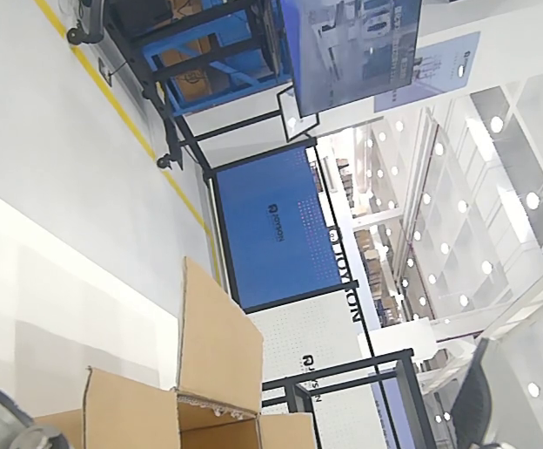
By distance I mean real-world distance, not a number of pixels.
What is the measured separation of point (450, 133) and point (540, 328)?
2.823 metres

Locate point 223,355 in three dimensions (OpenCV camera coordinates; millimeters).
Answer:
(-51, 134, 419)

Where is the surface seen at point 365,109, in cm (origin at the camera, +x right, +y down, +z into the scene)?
(80.3, -96.5, 385.8)

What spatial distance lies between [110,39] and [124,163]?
2.708ft

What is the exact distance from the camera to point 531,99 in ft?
15.251

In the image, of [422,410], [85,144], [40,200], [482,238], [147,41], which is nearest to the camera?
[422,410]

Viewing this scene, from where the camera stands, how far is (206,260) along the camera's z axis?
344.0 centimetres

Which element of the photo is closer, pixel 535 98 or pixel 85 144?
pixel 85 144

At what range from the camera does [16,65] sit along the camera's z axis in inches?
67.27

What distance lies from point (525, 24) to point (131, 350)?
402.1cm

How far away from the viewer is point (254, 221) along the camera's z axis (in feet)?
12.849

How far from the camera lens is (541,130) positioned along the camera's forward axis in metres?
4.732

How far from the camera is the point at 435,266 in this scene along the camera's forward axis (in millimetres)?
5867

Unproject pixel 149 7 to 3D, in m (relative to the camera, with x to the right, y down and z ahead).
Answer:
(-0.660, -1.154, 2.535)

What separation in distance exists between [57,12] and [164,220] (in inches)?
46.11

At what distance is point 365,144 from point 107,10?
3980 mm

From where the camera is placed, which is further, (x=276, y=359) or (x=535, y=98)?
(x=535, y=98)

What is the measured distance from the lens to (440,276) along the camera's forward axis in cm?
582.7

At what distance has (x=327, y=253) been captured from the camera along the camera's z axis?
363.8cm

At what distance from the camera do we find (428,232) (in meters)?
5.996

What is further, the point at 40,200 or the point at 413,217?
the point at 413,217

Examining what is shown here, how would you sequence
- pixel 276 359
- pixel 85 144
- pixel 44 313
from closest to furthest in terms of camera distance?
1. pixel 44 313
2. pixel 85 144
3. pixel 276 359

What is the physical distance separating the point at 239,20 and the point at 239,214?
1625mm
